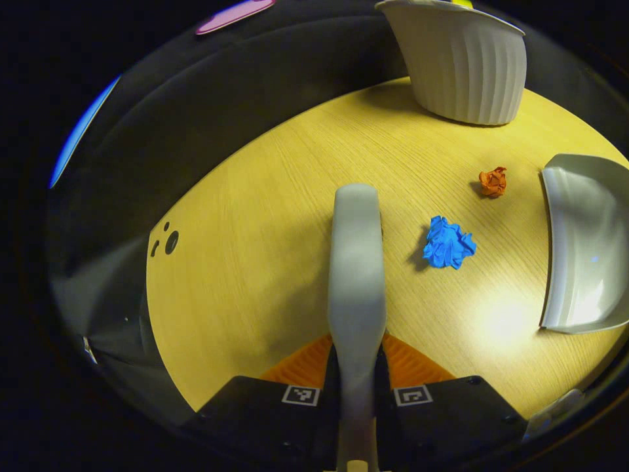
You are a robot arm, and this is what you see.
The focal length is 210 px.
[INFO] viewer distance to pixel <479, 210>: 0.163 m
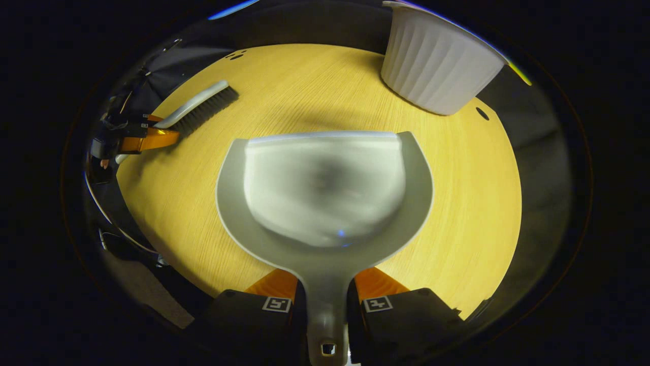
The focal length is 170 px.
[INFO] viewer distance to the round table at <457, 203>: 0.172 m
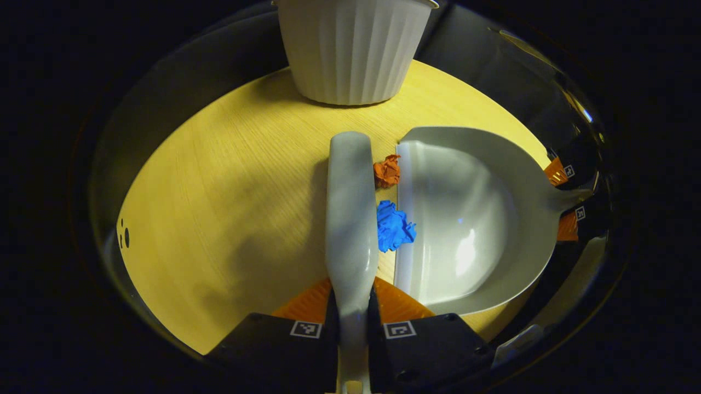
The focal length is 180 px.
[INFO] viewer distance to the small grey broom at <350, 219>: 0.116 m
